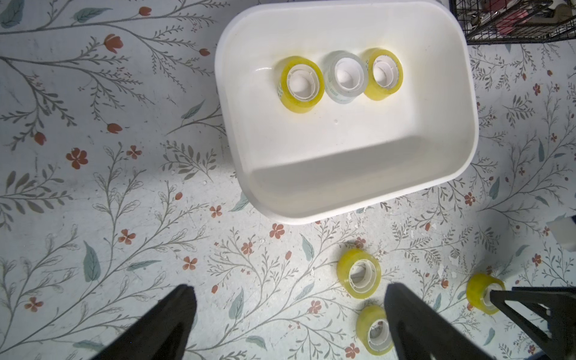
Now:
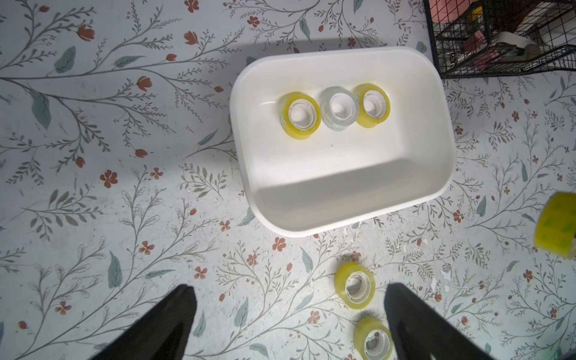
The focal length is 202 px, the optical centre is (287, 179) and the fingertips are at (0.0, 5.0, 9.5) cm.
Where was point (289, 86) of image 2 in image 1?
[288, 48]
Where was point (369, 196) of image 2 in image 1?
[377, 177]
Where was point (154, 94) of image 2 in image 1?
[127, 57]
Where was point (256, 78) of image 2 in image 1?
[247, 34]
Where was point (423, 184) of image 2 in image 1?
[438, 163]
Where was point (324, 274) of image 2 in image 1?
[326, 262]
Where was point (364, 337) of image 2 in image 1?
[368, 326]
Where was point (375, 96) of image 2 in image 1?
[386, 62]
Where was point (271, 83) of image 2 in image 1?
[266, 43]
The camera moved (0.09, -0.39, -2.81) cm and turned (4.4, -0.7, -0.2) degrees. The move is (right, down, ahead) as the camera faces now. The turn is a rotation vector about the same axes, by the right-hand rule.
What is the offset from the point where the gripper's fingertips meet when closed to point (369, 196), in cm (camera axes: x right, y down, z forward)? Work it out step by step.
Match in image 1: (377, 177)
Lens distortion: small
Corrected for the turn = (377, 177) rotated by (-4.4, 0.7, 0.2) degrees = (380, 193)
Disparity in x = 380 - 369 = 11 px
Pixels from centre = 380 - 287 = 93 px
Depth = (focal length × move right - pixels from centre × move ahead) / disparity = (202 × 0.09 - 93 × (-2.81)) / 11 = (18.18 - (-261.33)) / 11 = 279.51 / 11 = 25.4 cm
Right of the camera ≈ 10.3 cm
Down from the camera ≈ 1.9 cm
Offset = (right, down, depth) - fingertips = (10.3, 1.9, 25.4) - (0.0, 5.0, 9.5) = (10.3, -3.1, 15.9) cm
Is that point where the fingertips would close? no
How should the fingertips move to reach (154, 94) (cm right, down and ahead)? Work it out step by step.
Match in image 1: (127, 57)
Lens distortion: small, but non-square pixels can throw off triangulation
Depth ≈ 23.0 cm
Right of the camera ≈ -15.1 cm
Down from the camera ≈ -9.1 cm
Offset = (right, down, depth) - fingertips = (-15.1, -9.1, 23.0) - (0.0, 5.0, 9.5) = (-15.1, -14.1, 13.5) cm
Is that point where the fingertips would close? no
